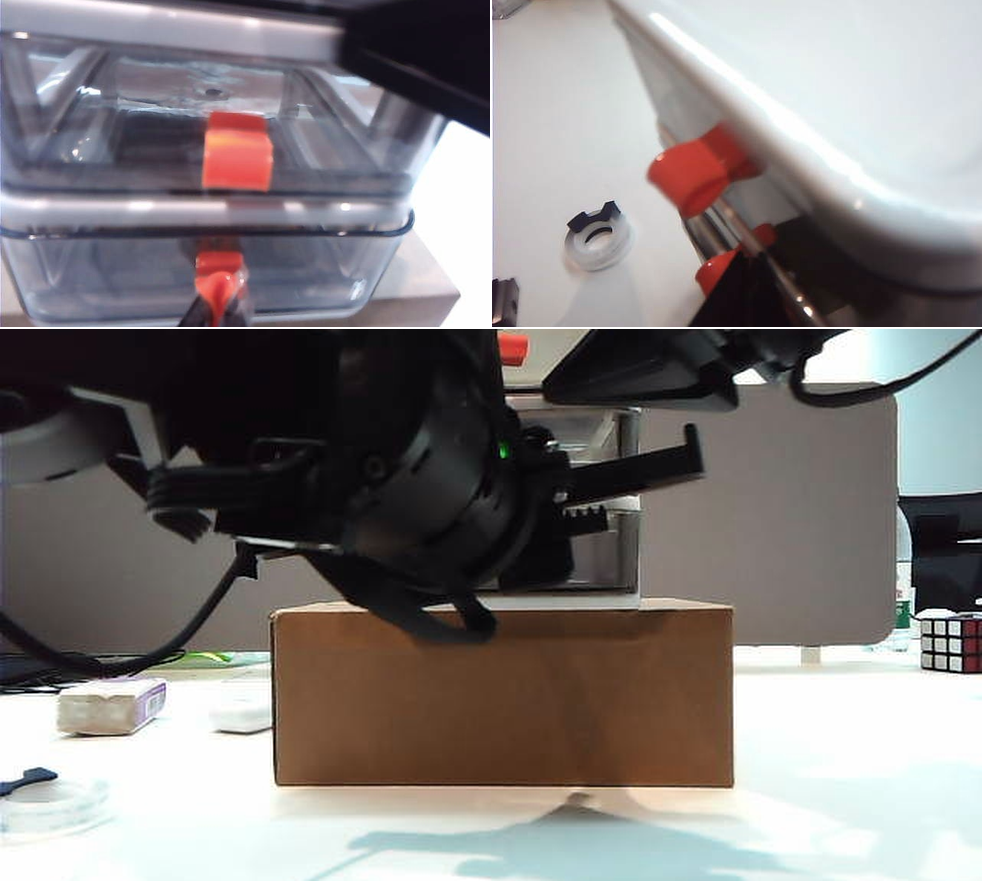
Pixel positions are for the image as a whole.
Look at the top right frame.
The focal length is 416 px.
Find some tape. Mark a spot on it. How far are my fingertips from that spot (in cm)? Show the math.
Where the fingertips would meet: at (751, 269), depth ~ 9.6 cm
Tape: at (598, 241), depth ~ 35.2 cm
Ahead = object depth - fingertip depth = 35.2 - 9.6 = 25.6 cm
Right of the fingertips ~ -15.2 cm
Down from the fingertips ~ 7.5 cm
Distance = sqrt(ahead**2 + right**2 + down**2) = sqrt(25.6**2 + (-15.2)**2 + 7.5**2) = 30.7 cm
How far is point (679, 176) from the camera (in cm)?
9.3
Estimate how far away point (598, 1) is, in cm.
78.0
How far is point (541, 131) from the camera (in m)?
0.482
